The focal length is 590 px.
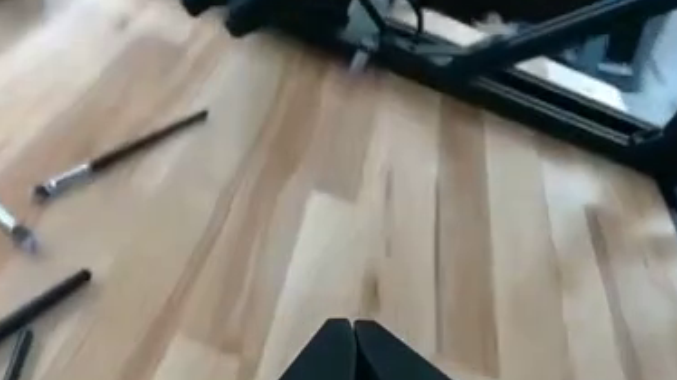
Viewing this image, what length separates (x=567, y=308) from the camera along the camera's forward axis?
395 mm

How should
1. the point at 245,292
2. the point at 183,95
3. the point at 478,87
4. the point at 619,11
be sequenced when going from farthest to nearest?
the point at 478,87, the point at 619,11, the point at 183,95, the point at 245,292

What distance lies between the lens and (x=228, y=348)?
0.281 meters

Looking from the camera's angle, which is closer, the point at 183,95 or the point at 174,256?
the point at 174,256

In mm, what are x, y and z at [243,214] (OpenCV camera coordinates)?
(-58, 15, 354)

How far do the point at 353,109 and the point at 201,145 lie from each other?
14.8 centimetres

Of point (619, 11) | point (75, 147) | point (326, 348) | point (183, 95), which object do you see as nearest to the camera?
point (326, 348)

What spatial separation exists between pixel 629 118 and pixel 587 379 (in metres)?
0.333

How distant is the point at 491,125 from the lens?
1.804 feet

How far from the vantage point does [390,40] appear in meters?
0.551

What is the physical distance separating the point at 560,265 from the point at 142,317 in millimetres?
297

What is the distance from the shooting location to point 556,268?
42.4 centimetres

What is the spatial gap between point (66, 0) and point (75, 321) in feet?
0.981

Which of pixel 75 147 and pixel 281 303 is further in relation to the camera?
pixel 75 147

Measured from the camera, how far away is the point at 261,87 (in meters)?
0.464

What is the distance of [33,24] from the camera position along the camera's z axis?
42.1cm

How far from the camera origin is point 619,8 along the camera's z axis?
503 mm

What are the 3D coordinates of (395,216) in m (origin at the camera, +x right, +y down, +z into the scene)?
(0.038, 0.019, 0.404)

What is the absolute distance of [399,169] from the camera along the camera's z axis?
447 millimetres

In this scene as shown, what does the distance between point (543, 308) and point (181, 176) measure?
249 millimetres

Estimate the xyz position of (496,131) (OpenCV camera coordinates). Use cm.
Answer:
(14.2, -5.2, 54.4)

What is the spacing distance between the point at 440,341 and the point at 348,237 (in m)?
0.086

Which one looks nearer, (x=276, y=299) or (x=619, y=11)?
(x=276, y=299)
